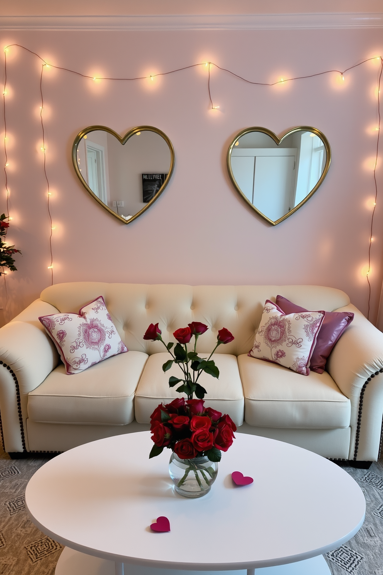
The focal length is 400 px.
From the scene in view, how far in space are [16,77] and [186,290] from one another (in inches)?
74.6

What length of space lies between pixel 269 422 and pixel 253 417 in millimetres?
88

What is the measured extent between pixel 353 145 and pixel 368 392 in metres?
1.69

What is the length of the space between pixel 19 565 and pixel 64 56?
2915 millimetres

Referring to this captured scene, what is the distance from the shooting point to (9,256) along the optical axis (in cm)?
280

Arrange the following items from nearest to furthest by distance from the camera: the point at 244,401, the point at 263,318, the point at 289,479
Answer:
the point at 289,479
the point at 244,401
the point at 263,318

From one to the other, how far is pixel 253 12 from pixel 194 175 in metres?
1.07

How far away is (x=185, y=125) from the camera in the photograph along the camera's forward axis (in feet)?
9.06

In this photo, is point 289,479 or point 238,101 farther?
point 238,101

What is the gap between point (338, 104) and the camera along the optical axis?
270 cm

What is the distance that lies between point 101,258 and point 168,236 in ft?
1.71

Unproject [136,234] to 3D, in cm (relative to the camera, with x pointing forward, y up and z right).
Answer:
(291, 39, -40)

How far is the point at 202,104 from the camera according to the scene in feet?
8.95

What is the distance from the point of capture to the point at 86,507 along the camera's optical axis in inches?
51.5

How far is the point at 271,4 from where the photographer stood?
2.44 m

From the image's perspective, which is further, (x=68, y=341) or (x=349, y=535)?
(x=68, y=341)

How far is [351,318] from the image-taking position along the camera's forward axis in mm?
2312

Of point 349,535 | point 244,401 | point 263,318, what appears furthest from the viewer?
point 263,318

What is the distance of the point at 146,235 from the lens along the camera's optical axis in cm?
291

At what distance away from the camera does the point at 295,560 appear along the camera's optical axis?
1.14 metres

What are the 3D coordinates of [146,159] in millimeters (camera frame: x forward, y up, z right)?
(2809, 905, -318)

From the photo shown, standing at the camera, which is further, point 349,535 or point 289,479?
point 289,479

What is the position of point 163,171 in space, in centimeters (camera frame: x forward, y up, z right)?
(281, 82, -20)
